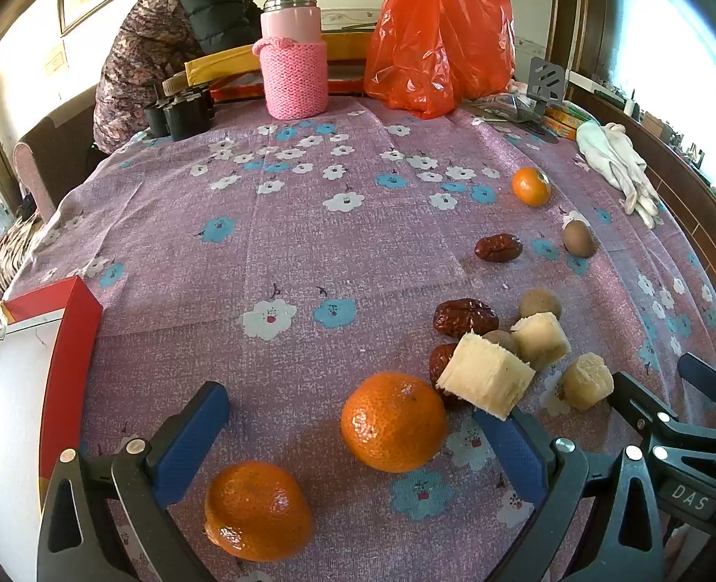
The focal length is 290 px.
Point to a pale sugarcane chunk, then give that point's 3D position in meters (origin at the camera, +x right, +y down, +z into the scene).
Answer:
(486, 382), at (0.036, 0.025, 0.073)

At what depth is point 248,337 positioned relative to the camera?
126mm

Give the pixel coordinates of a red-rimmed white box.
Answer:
[31,367]

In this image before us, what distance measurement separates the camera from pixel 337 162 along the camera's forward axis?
0.223 m

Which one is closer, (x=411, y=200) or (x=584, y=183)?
(x=411, y=200)

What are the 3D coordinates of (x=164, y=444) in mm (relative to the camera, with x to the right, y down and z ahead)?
(-55, 44, 61)

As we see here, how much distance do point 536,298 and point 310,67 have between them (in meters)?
0.317

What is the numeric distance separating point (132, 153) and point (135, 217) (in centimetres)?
19.0

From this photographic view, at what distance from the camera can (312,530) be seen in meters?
0.077

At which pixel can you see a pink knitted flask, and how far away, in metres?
[294, 61], 0.239 metres

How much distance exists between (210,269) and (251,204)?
2.44 inches

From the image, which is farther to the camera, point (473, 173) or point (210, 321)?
point (473, 173)

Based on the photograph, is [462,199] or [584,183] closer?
[462,199]

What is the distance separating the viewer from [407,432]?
3.09 inches

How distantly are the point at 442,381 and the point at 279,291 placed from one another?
0.307ft

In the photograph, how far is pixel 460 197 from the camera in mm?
196

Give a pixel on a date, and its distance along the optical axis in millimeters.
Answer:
[497, 247], 152 millimeters

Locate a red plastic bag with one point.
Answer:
(440, 47)

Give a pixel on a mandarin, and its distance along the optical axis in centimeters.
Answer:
(394, 421), 7.9 centimeters

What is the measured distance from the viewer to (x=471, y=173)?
0.726ft

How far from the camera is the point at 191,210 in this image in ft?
0.618

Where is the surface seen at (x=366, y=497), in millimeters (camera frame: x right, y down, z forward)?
(3, 75, 86)

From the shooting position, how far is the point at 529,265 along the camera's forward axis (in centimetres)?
15.9
